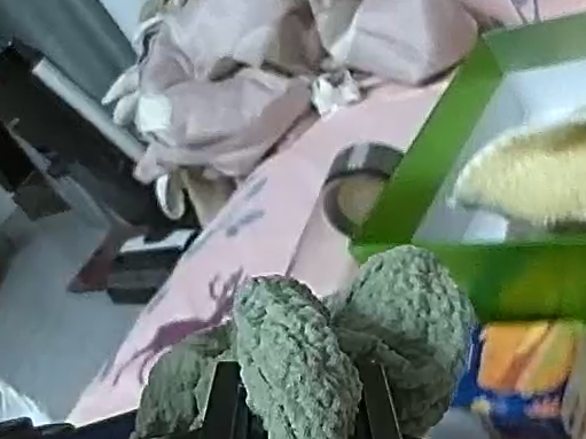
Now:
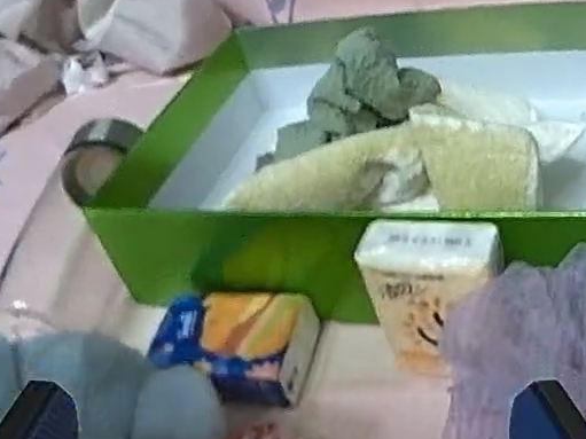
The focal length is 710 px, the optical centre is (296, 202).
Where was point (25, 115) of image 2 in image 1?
[281, 140]
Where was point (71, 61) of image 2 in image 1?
[320, 80]
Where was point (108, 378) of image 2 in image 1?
hidden
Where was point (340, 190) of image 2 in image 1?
out of view
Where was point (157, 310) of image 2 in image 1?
hidden
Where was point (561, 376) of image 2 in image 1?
out of view
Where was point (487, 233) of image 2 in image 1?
out of view
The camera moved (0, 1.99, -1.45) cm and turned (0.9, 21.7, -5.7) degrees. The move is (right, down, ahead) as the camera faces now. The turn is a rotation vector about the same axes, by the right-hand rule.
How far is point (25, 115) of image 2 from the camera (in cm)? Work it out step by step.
Match in image 1: (281, 140)
Lens distortion: too large to triangulate
Depth by eye ≈ 63.4 cm
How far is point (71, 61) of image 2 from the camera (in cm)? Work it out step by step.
Match in image 1: (320, 80)
Lens distortion: too large to triangulate
Depth by eye ≈ 64.1 cm
